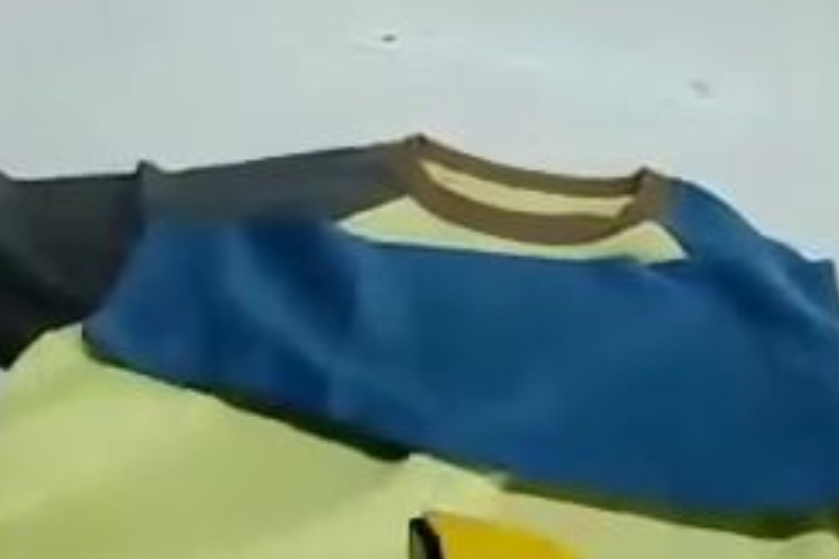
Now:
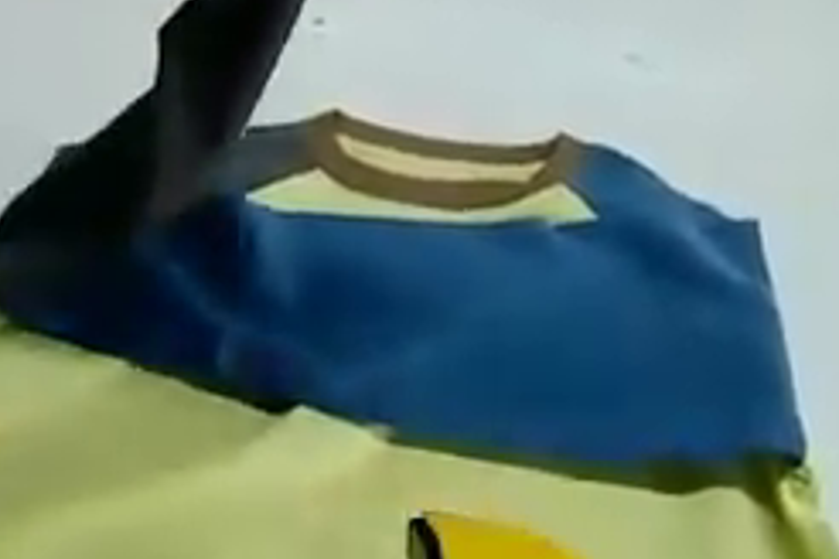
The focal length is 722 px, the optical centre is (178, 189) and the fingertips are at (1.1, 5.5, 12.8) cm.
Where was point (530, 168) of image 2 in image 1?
[617, 203]
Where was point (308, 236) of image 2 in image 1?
[405, 269]
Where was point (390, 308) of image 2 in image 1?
[492, 347]
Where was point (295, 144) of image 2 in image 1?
[380, 170]
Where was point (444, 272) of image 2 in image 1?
[542, 310]
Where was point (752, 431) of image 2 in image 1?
out of view
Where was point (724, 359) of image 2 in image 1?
[813, 402]
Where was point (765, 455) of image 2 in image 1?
out of view
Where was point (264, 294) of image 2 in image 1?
[364, 331]
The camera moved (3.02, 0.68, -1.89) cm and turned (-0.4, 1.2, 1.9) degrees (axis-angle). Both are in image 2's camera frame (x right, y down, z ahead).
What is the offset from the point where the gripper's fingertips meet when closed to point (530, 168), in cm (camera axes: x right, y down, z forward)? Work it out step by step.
In image 1: (617, 203)
Lens distortion: too large to triangulate
Estimated depth ~ 32.2 cm
Right of the camera ~ 17.1 cm
Down from the camera ~ -1.0 cm
Offset = (right, down, depth) - fingertips = (17.1, -1.0, 32.2) - (1.1, 5.5, 12.8) = (16.0, -6.5, 19.4) cm
If I closed now, would that point be between the fingertips? no
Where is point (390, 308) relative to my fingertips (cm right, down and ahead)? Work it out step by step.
In image 1: (492, 347)
Lens distortion: too large to triangulate
Estimated depth ~ 25.3 cm
Right of the camera ~ 7.7 cm
Down from the camera ~ 4.3 cm
Offset = (right, down, depth) - fingertips = (7.7, 4.3, 25.3) - (1.1, 5.5, 12.8) = (6.6, -1.2, 12.5) cm
If I closed now, would that point be between the fingertips? no
